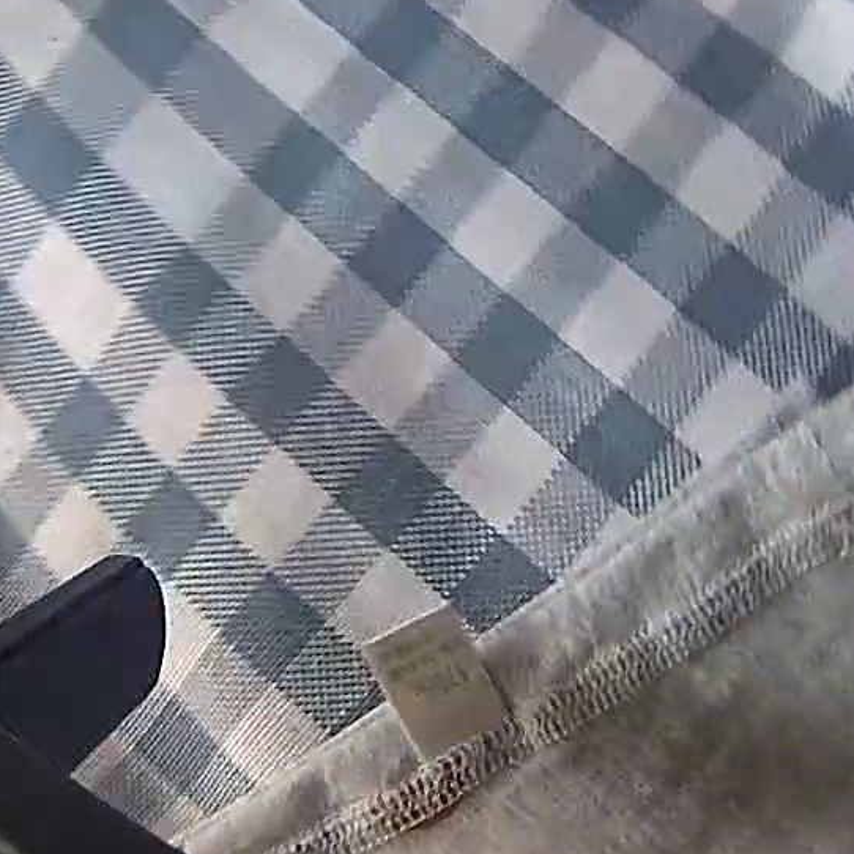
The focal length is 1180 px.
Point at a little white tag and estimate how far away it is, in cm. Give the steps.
Position in the image: (443, 695)
Opposite edges: (406, 624), (465, 741)
Size in the image = √((465 - 406)² + (741 - 624)²) = 131 px
Actual size ≈ 2.1 cm
Depth = focal length · actual size / size in the image = 1180 · 2.1 / 131 = 18.9 cm
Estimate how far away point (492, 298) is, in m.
0.197
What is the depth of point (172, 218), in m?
0.206
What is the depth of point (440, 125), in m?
0.204
